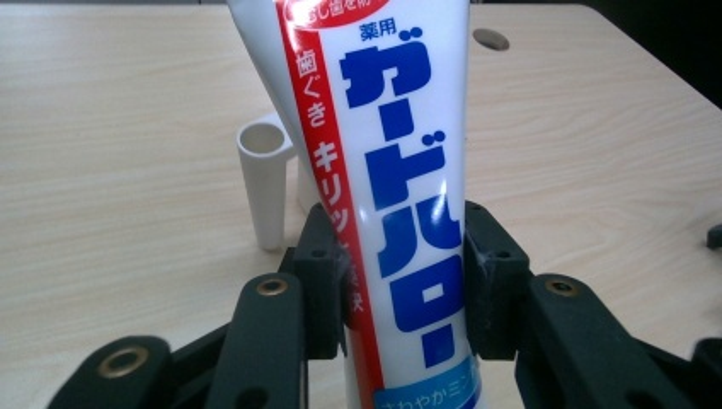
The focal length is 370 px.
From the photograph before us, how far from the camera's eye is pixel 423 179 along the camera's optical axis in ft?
0.26

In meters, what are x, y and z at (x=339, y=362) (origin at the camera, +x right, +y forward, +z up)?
(-0.012, 0.213, -0.091)

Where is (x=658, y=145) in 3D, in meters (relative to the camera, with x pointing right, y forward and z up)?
(0.318, 0.392, 0.063)

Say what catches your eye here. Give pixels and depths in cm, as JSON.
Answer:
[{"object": "white toothpaste tube", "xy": [392, 171], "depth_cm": 7.9}]

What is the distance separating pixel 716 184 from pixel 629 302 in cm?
21.1

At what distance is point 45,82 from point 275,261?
241mm

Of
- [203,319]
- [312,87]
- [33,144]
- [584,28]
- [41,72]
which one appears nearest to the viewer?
[312,87]

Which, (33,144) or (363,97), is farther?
(33,144)

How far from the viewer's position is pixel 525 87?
1.338 feet

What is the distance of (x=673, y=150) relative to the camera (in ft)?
1.29

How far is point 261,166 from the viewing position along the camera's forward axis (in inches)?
7.23

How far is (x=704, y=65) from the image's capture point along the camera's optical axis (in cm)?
94.6

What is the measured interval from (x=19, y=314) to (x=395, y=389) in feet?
0.73

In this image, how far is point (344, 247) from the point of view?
0.08 meters

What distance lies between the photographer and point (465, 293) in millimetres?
86

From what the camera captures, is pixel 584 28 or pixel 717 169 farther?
pixel 584 28

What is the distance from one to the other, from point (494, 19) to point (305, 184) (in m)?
0.40

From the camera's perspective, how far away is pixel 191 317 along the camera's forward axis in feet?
0.69
